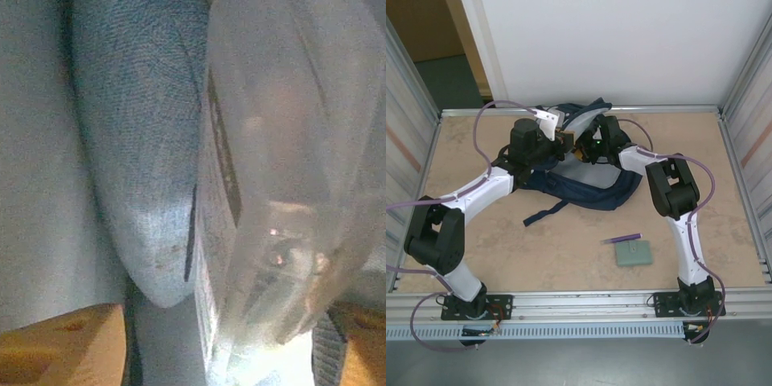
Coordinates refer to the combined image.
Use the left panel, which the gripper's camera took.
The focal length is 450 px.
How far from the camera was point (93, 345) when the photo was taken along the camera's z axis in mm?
77

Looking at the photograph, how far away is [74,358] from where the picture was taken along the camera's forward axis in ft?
0.23

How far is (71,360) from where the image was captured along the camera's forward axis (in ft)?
0.23

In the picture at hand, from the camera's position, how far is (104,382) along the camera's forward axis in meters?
0.08

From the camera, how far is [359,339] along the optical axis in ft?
0.24

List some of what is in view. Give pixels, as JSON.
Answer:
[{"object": "blue-grey fabric pouch", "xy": [135, 117]}, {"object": "clear plastic packet", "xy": [296, 174]}]

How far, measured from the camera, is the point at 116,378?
9.2cm

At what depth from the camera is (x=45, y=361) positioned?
0.07 m

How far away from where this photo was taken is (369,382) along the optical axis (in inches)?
2.56
